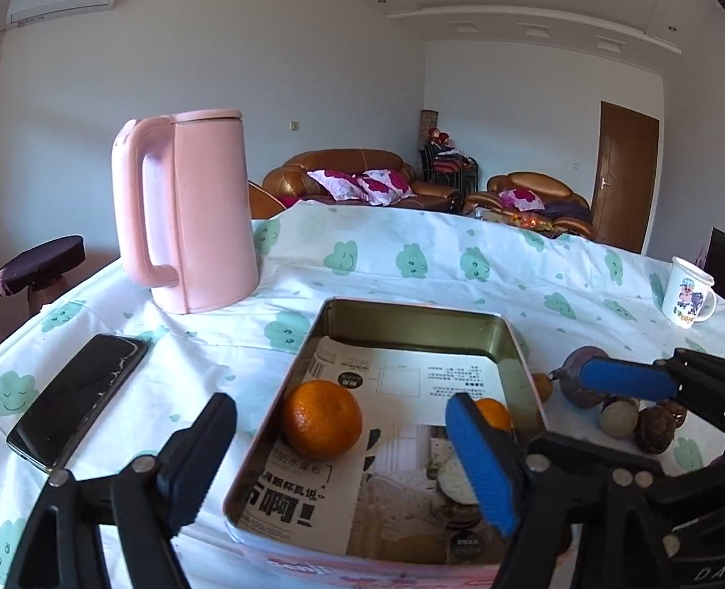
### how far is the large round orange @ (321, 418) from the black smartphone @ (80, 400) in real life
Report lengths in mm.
197

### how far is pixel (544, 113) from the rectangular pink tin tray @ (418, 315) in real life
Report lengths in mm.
4562

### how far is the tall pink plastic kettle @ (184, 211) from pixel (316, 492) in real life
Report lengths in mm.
273

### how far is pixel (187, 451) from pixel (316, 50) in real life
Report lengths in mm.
3470

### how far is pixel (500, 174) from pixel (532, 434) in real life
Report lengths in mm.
4551

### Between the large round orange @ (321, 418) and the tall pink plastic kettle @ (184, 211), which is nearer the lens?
large round orange

